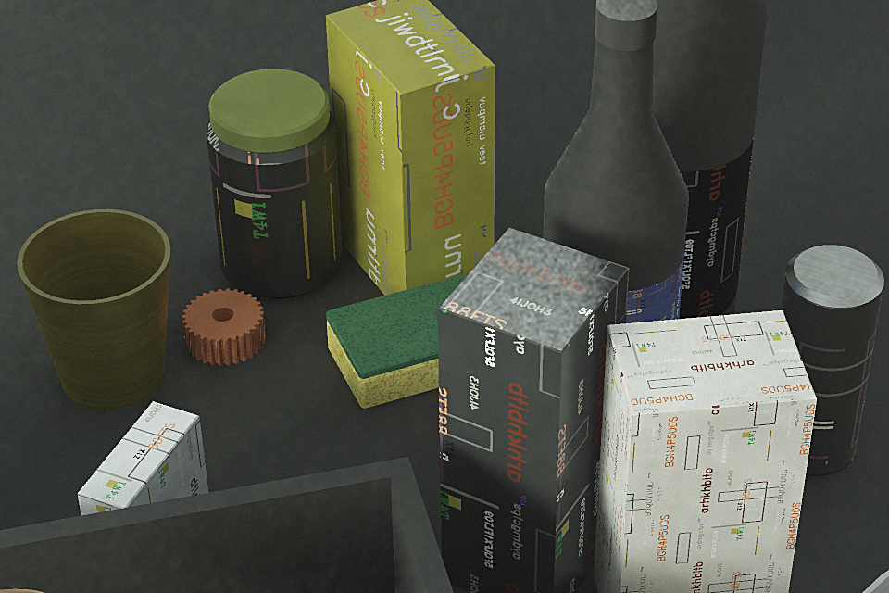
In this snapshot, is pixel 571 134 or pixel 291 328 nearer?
pixel 291 328

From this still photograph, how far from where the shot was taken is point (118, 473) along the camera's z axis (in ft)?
3.440

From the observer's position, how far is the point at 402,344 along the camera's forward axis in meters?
1.197

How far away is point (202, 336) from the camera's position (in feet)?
4.002

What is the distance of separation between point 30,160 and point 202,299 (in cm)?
22.6

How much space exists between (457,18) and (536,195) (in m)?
0.233

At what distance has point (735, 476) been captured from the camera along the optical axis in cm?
96.2

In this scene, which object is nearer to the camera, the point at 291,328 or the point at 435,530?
the point at 435,530

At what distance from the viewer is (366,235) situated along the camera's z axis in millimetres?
1274

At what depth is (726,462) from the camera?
0.955 meters

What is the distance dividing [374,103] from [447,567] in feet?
0.938

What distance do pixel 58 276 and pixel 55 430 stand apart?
9.3cm

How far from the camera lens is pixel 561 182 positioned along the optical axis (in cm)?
103.4

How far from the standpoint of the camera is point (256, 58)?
1.494 meters

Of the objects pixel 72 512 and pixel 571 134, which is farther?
pixel 571 134

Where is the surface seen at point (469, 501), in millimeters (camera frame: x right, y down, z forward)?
(13, 107, 1039)

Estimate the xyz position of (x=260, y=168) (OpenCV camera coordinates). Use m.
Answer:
(-0.111, -0.077, 1.205)
